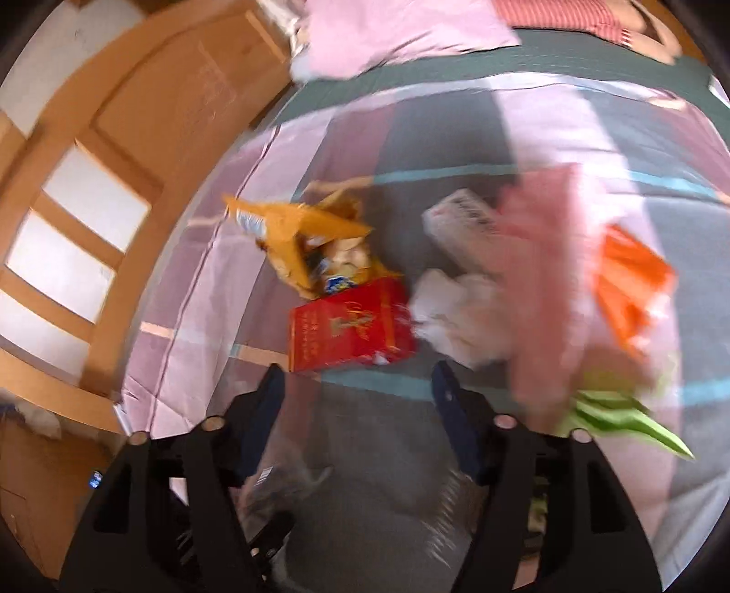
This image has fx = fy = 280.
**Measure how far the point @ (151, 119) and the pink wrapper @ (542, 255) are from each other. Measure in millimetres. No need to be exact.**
642

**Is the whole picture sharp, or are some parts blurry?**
Partly blurry, especially on the right

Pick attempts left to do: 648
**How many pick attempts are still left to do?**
There are 648 pick attempts left to do.

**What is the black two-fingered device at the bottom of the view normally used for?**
It is used for gripping and picking up objects.

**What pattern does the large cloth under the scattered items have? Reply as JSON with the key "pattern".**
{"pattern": "stripes"}

